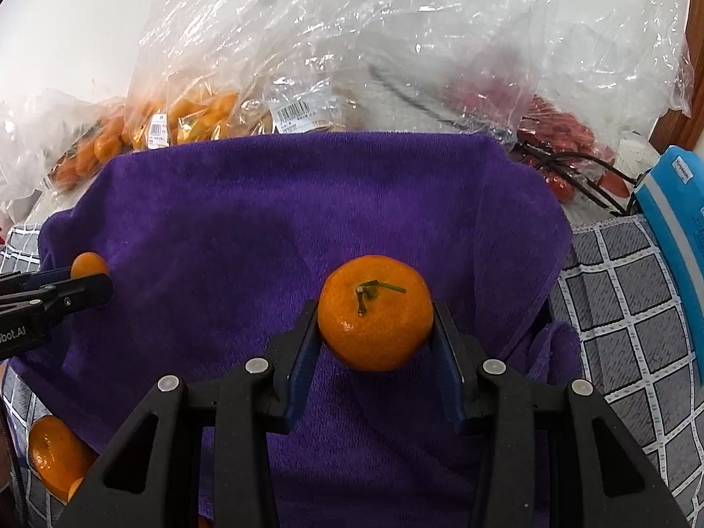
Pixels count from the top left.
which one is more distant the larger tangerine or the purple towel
the purple towel
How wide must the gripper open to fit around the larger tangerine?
about 4.0 centimetres
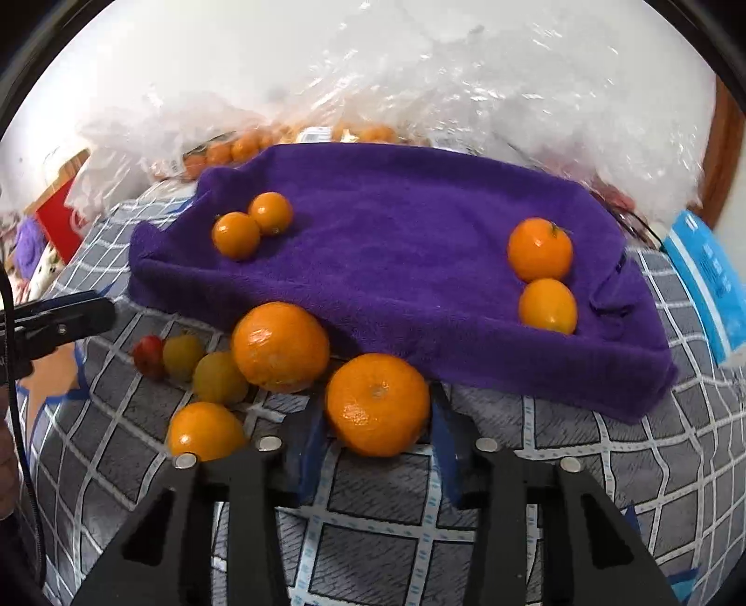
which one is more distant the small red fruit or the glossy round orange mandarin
the small red fruit
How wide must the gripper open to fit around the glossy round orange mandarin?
about 3.9 centimetres
